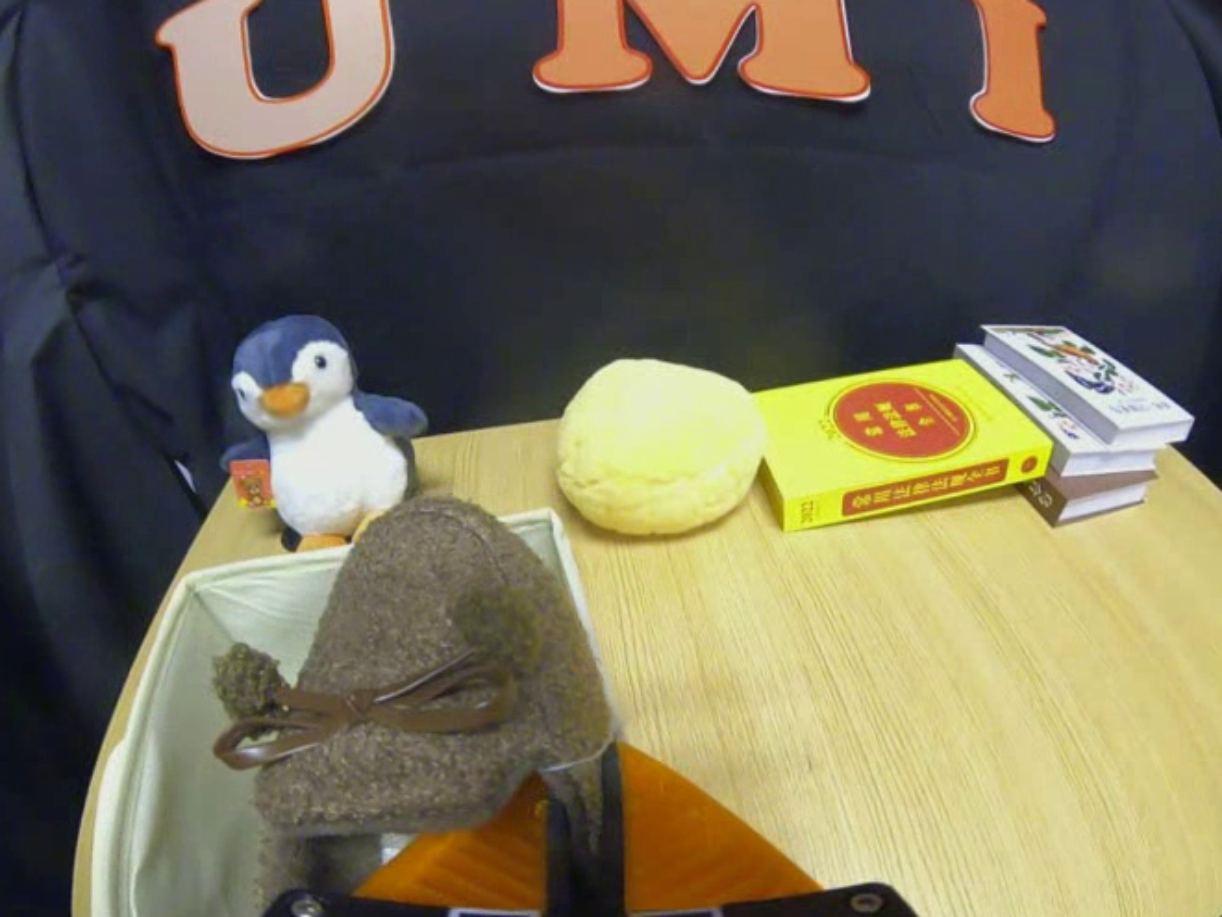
Operator: Would turning the camera left swing it away from or toward the plush penguin seen at x=319, y=434?
Robot: Toward.
Operator: A tool is carried from the yellow book seen at x=897, y=443 straight over to the plush penguin seen at x=319, y=434. Does it head right or left in the picture?
Robot: Left.
